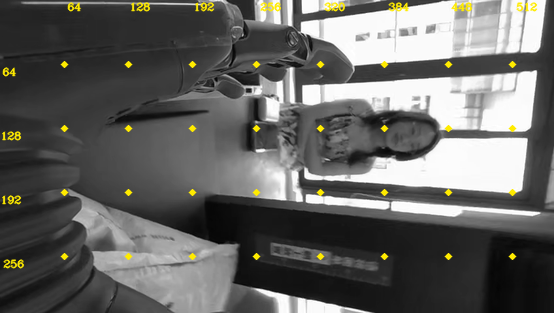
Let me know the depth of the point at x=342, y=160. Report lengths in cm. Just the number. 130
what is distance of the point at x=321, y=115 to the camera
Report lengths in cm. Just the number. 127
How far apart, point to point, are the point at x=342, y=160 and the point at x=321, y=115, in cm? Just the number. 23
